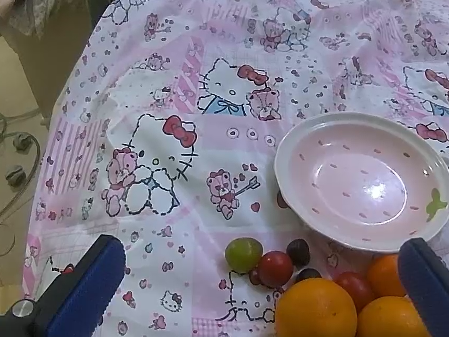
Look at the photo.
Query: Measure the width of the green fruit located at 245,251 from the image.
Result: 0.028 m
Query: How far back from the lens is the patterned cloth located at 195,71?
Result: 0.445 m
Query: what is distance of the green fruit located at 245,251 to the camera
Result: 0.252 m
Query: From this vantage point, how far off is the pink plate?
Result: 0.351 m
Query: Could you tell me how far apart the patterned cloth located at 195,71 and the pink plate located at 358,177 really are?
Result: 0.265 m
